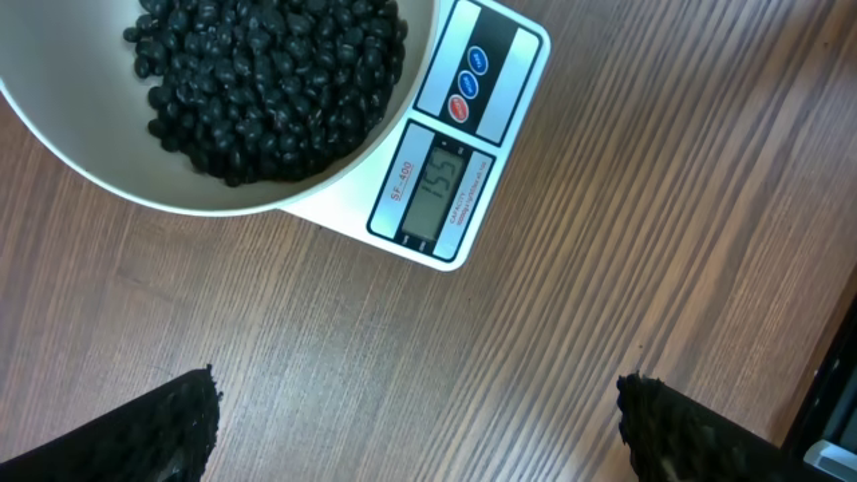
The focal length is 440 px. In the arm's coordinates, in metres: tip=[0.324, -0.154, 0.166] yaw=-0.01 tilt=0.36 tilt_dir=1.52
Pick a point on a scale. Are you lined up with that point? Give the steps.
Scale: pixel (409, 202)
Going straight down, the gripper lands at: (422, 270)
Error right in the picture ~ -0.008 m
Error up in the picture ~ 0.042 m
Picture right, in the arm's axes = (cos(yaw), sin(yaw)) = (cos(-0.01), sin(-0.01)) = (1.000, -0.010)
Picture up, in the arm's axes = (-sin(yaw), cos(yaw)) = (0.010, 1.000)
Move = error right * picture right + error up * picture up = -0.008 * (1.000, -0.010) + 0.042 * (0.010, 1.000) = (-0.008, 0.042) m
Goal = tip + move = (0.324, -0.154) + (-0.008, 0.042) = (0.316, -0.112) m
Distance to move = sqrt((-0.008)**2 + 0.042**2) = 0.043 m
Lined up (within 0.02 m)? 0.043 >= 0.02, so no
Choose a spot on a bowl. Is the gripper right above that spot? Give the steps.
Bowl: pixel (72, 87)
Going straight down, the gripper lands at: (422, 270)
Error right in the picture ~ -0.147 m
Error up in the picture ~ 0.089 m
Picture right, in the arm's axes = (cos(yaw), sin(yaw)) = (cos(-0.01), sin(-0.01)) = (1.000, -0.010)
Picture up, in the arm's axes = (-sin(yaw), cos(yaw)) = (0.010, 1.000)
Move = error right * picture right + error up * picture up = -0.147 * (1.000, -0.010) + 0.089 * (0.010, 1.000) = (-0.146, 0.090) m
Goal = tip + move = (0.324, -0.154) + (-0.146, 0.090) = (0.178, -0.064) m
Distance to move = sqrt((-0.146)**2 + 0.090**2) = 0.172 m
Lined up (within 0.02 m)? 0.172 >= 0.02, so no
